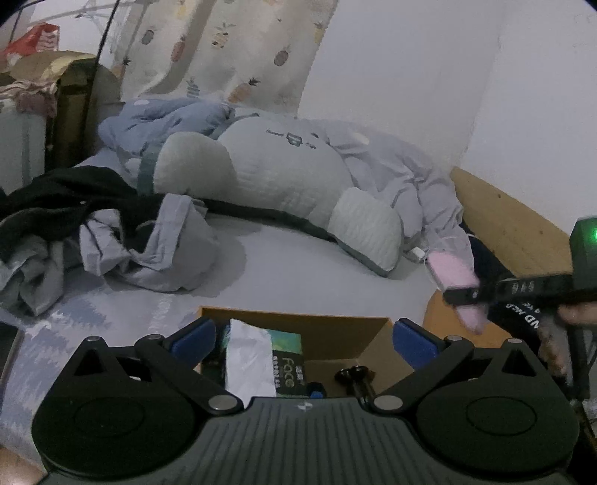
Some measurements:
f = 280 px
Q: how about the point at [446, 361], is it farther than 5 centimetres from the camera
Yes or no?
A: yes
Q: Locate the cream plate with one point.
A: cream plate not visible
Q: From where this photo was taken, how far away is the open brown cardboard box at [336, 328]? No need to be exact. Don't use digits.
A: thirty-nine centimetres
